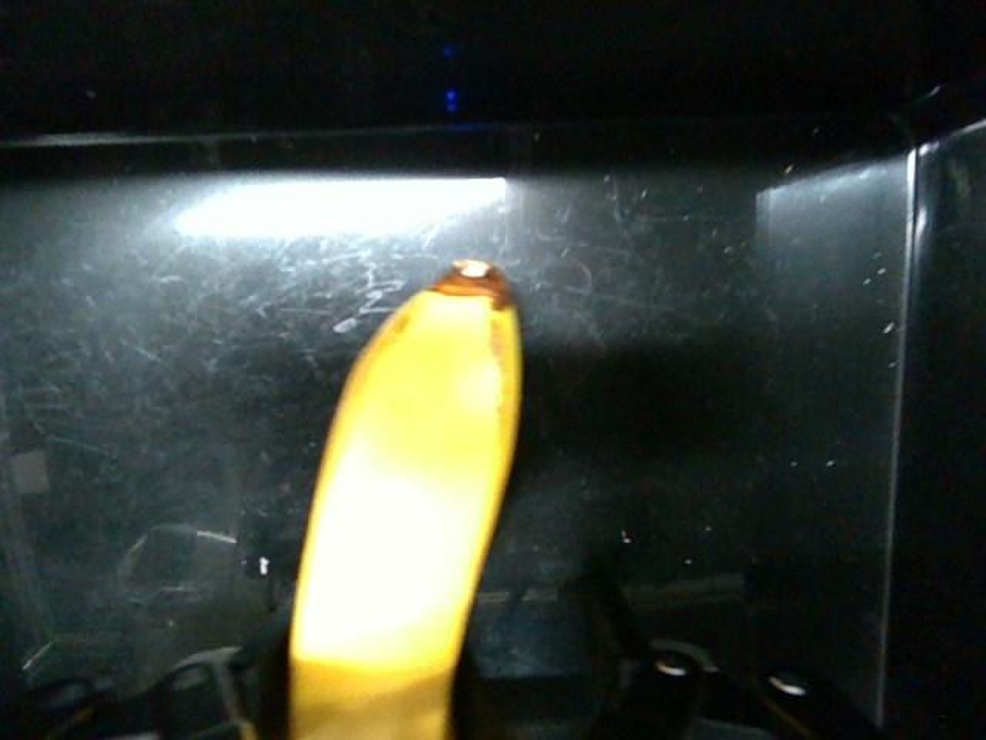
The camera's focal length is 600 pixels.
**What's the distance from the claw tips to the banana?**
7 cm

